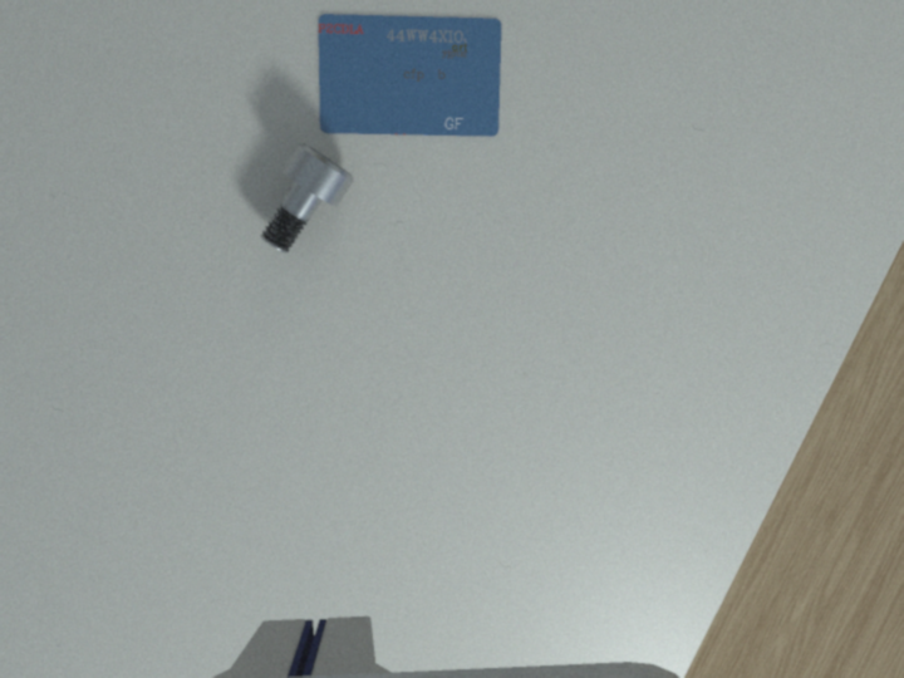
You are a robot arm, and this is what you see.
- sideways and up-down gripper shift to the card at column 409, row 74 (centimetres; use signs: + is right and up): [+0, +13]
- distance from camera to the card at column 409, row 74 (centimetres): 38
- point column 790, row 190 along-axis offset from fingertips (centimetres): 28
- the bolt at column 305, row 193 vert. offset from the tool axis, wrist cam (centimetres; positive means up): +8
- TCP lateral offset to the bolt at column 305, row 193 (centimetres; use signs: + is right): -4
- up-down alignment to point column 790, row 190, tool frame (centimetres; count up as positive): +8
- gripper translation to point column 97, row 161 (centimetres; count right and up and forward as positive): [-15, +9, +27]
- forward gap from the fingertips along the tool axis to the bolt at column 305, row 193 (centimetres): 25
